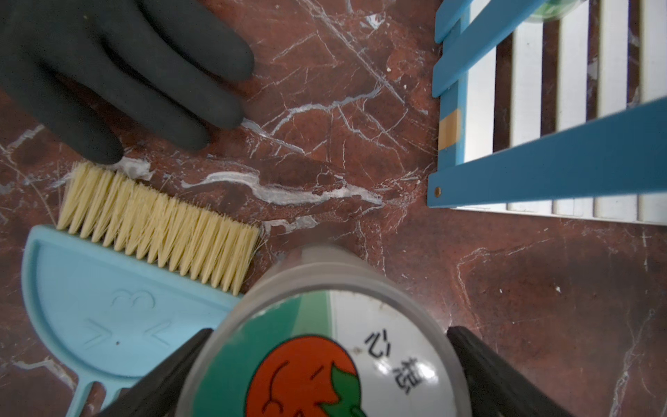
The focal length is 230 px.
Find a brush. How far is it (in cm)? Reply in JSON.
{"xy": [151, 226], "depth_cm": 13.3}
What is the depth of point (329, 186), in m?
0.152
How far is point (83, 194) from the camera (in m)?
0.129
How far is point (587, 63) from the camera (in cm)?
15.3
